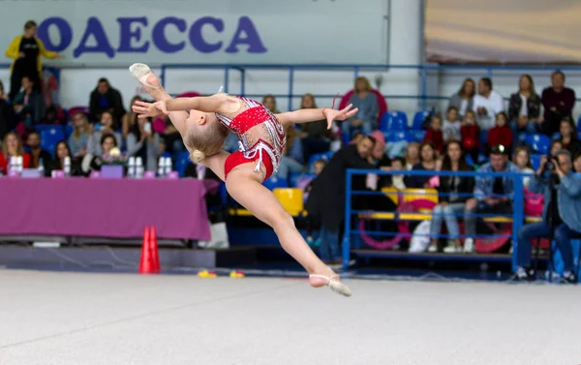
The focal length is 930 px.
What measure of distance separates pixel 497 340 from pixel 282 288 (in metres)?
3.33

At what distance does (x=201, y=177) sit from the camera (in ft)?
36.6

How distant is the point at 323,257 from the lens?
11.0 metres

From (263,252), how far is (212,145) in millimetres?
7303

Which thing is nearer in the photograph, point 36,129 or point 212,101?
point 212,101

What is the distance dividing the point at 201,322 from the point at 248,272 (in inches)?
166

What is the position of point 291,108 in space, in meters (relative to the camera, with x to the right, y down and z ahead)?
(0.02, -1.13, 14.34)

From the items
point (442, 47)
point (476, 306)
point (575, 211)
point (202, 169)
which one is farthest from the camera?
point (442, 47)

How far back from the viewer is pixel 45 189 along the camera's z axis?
430 inches

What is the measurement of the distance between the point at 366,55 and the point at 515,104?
2.59 m

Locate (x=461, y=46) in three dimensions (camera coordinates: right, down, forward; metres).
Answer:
(2.59, -2.06, 14.14)

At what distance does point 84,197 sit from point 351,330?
5.96 metres

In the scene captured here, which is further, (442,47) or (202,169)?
(442,47)

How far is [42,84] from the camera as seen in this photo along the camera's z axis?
1495 centimetres

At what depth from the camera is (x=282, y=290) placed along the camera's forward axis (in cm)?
811

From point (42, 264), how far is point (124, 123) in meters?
2.90

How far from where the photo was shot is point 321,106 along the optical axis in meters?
14.4

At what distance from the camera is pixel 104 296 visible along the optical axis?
7.40m

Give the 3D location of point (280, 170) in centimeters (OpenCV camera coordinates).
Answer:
(-13, -15, 1232)

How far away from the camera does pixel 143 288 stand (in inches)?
319

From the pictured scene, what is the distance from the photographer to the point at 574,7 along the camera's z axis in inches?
541

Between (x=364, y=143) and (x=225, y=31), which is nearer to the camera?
(x=364, y=143)

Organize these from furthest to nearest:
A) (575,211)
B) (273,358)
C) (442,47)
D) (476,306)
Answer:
(442,47), (575,211), (476,306), (273,358)
